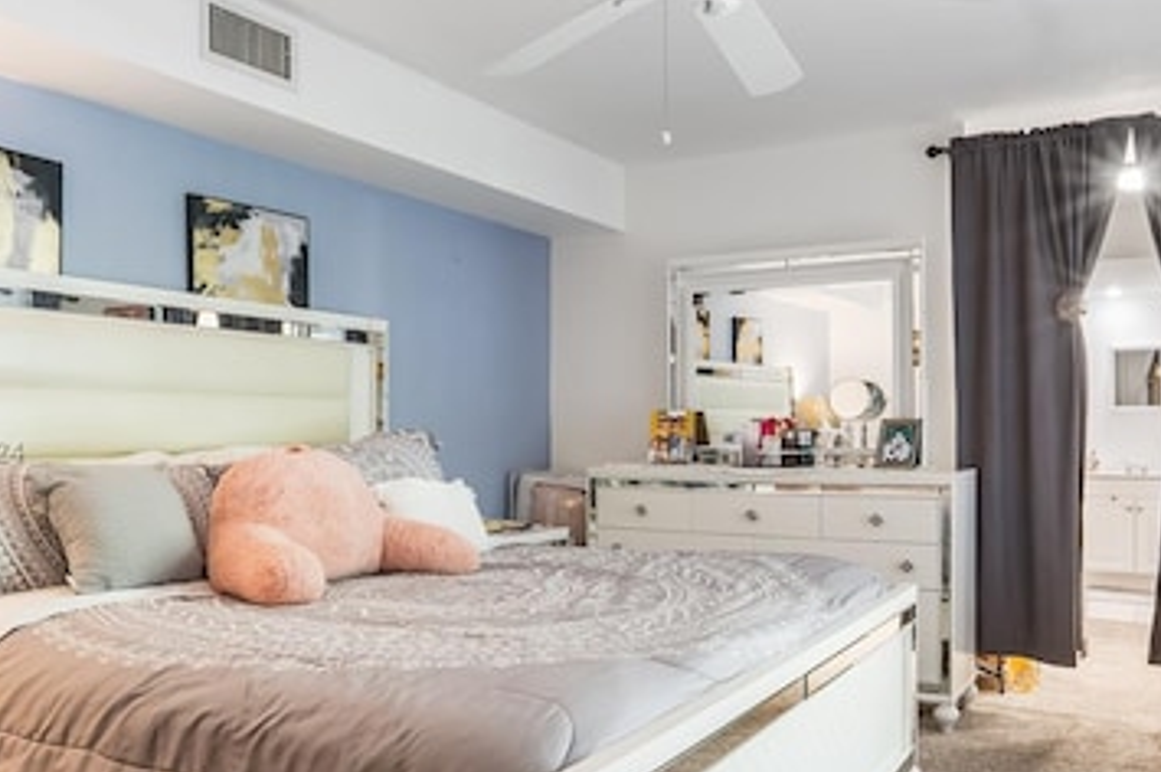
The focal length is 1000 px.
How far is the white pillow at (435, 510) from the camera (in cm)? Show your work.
Opposite edges: (375, 487), (490, 536)
Real size ≈ 37.8 cm
Size in the image = sqrt((490 - 375)^2 + (536 - 487)^2) = 125 px
Distance = focal length * real size / size in the image = 1000 * 37.8 / 125 = 302.4 cm
